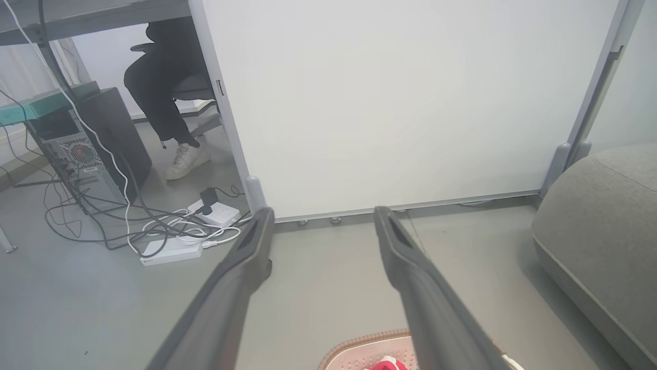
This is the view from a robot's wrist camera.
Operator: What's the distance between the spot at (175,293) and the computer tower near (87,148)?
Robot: Straight line: 761 millimeters.
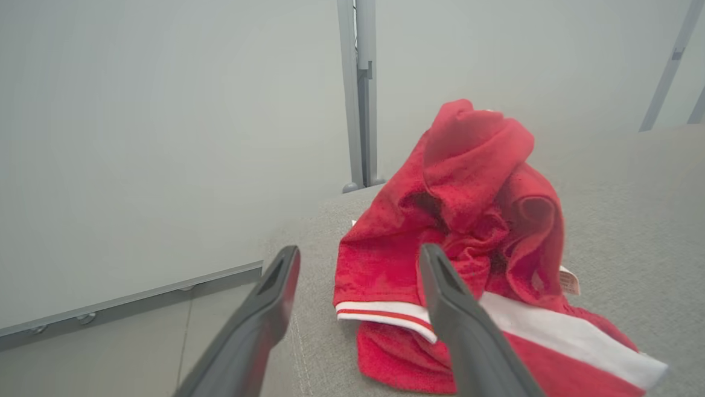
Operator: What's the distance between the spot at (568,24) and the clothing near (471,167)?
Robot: Straight line: 859 millimeters.
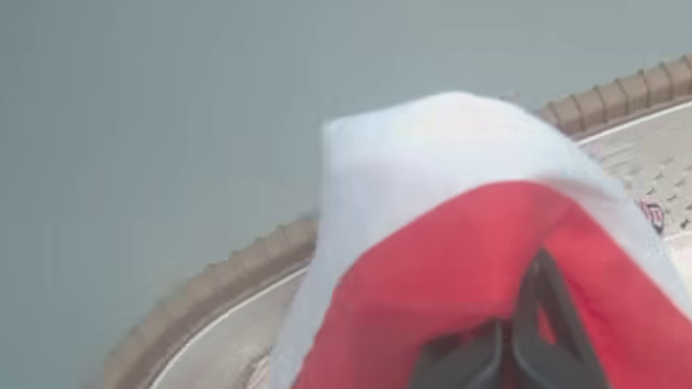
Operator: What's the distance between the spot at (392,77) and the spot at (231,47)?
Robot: Straight line: 91 millimeters.
